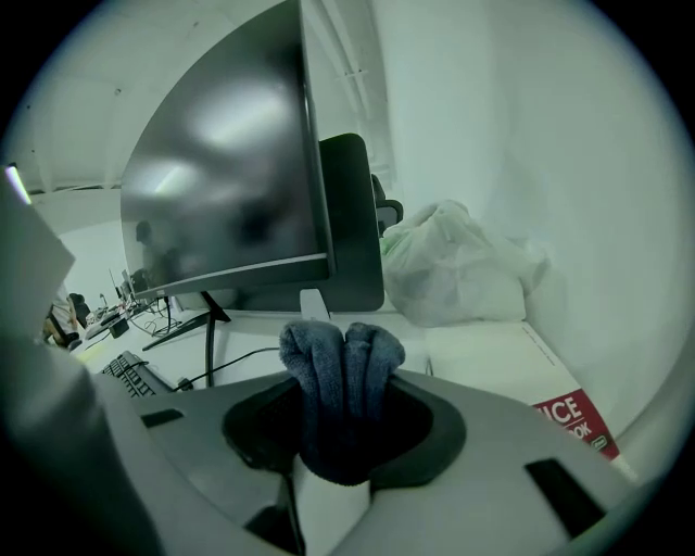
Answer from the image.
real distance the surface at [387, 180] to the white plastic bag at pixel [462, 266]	3.196 meters.
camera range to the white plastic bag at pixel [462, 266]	0.173 meters.
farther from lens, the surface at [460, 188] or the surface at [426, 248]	The surface at [460, 188].
